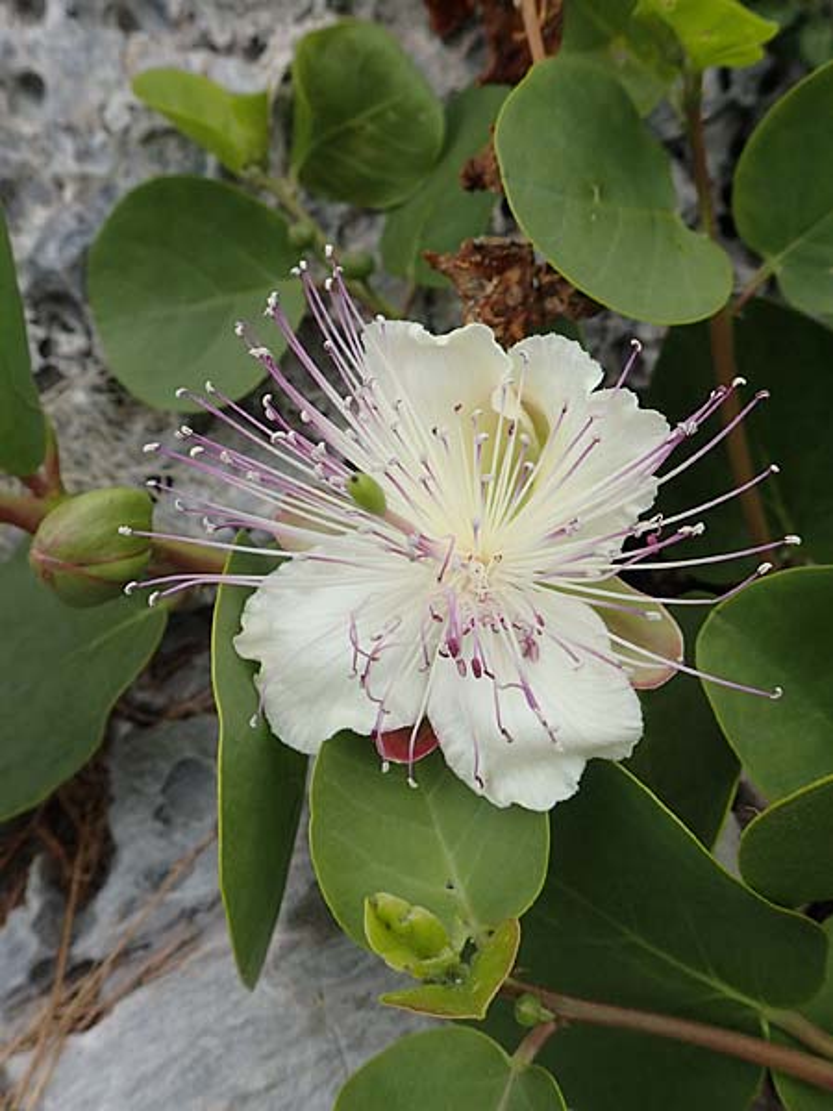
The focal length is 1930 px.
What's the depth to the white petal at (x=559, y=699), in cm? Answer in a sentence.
The distance between the camera and the white petal at (x=559, y=699) comes out to 22.4 centimeters.
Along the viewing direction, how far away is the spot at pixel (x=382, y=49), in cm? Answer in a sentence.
The spot at pixel (x=382, y=49) has a depth from the camera of 29.4 centimeters.
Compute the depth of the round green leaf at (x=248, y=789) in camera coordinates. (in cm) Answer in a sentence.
The camera depth at the round green leaf at (x=248, y=789) is 22.6 centimeters.
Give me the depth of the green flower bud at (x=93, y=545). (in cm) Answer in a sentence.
Relative to the camera, the green flower bud at (x=93, y=545) sits at a depth of 24.0 centimeters.
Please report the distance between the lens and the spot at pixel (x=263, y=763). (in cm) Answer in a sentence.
The spot at pixel (x=263, y=763) sits 22.9 centimeters from the camera.
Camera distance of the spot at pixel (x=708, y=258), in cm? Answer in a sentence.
From where the picture was taken, the spot at pixel (x=708, y=258) is about 25.3 centimeters away.
